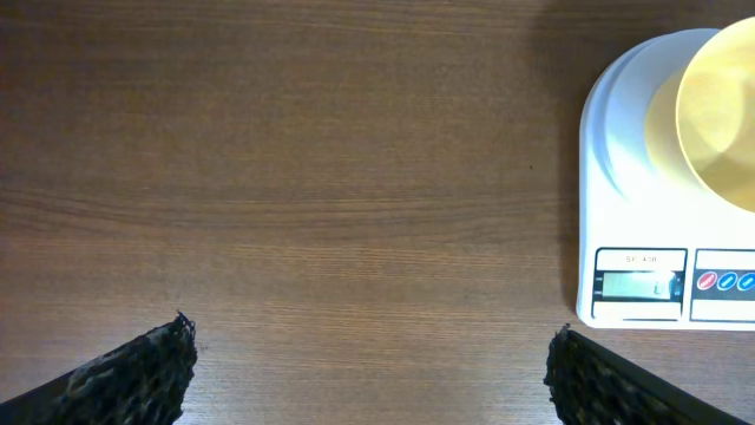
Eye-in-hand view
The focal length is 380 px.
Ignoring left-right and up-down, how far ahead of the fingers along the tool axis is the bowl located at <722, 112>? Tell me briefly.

Still 19.8 cm.

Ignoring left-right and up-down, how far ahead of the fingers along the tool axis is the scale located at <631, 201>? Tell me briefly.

Still 18.4 cm.

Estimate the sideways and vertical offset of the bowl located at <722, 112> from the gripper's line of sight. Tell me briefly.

About 24.0 cm right and 1.9 cm up.

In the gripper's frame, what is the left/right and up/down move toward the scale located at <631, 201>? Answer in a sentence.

Move 18.7 cm right and 4.3 cm down.

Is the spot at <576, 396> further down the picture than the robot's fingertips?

Yes.

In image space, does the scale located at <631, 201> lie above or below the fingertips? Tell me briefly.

The scale located at <631, 201> appears above the fingertips in the photo.

